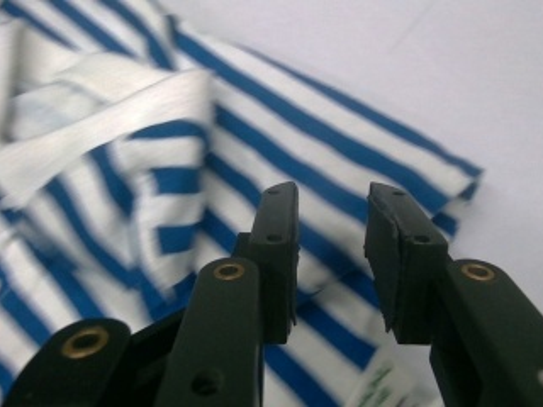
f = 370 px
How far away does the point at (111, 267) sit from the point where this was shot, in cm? 14.1 centimeters
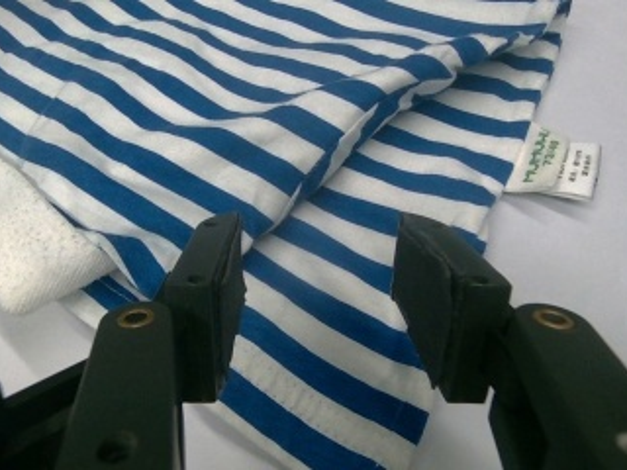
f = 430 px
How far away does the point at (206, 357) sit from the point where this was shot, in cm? 7.1 centimeters
